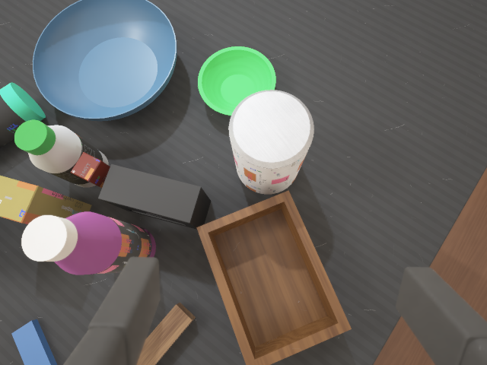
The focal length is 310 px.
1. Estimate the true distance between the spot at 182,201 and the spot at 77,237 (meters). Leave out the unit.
0.100
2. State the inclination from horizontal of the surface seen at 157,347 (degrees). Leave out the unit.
0
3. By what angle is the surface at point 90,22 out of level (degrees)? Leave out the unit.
44
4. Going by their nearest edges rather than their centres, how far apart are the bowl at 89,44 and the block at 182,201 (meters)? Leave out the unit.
0.066
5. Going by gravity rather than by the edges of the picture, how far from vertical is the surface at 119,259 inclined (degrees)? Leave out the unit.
0
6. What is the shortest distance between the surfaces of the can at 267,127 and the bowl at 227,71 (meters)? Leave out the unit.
0.022
